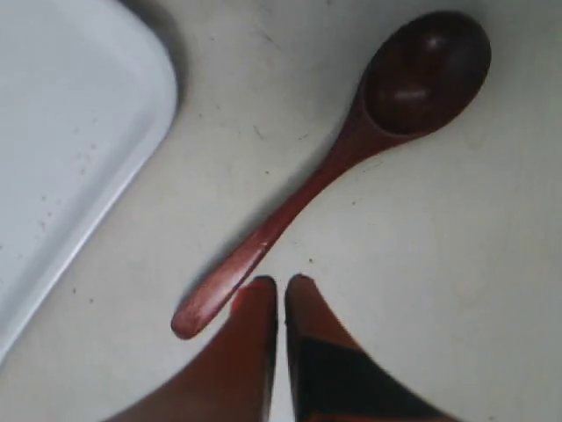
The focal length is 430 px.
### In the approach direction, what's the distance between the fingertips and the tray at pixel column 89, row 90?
3.5in

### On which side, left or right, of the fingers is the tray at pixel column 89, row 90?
Left

